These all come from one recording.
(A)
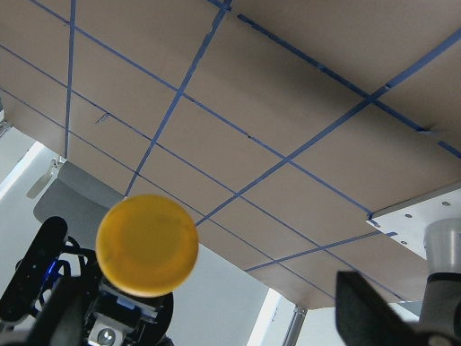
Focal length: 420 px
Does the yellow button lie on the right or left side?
left
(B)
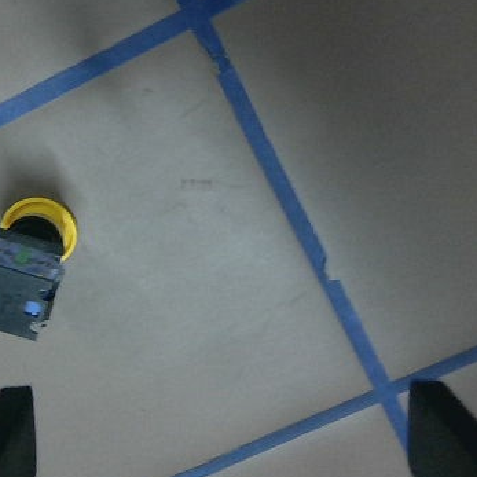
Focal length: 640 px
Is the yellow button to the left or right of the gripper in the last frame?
left
